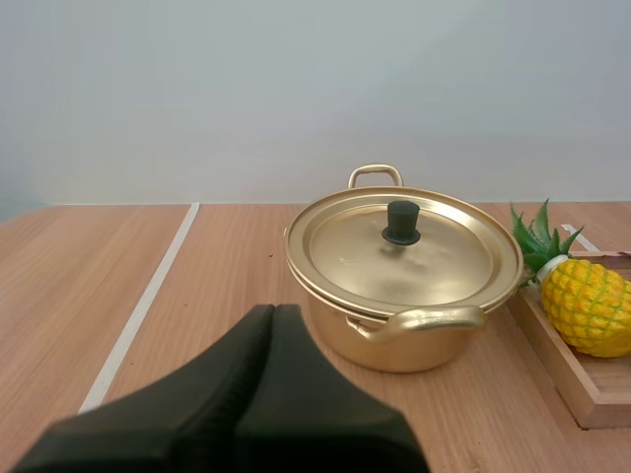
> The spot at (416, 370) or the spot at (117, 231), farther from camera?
the spot at (117, 231)
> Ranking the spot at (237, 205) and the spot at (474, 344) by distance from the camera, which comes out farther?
the spot at (237, 205)
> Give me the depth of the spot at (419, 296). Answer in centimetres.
approximately 24.1 cm
